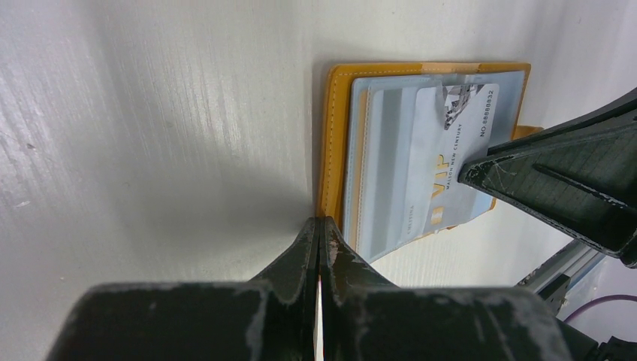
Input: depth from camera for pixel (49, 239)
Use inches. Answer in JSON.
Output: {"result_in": 3.7}
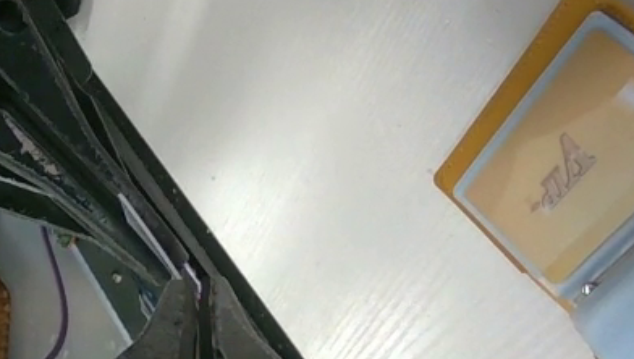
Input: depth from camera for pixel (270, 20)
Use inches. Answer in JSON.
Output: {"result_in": 15.5}
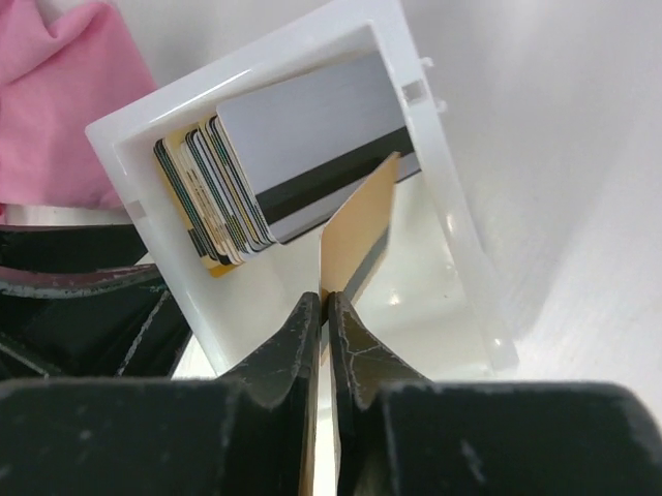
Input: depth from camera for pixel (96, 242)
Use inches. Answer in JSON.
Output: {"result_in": 9.1}
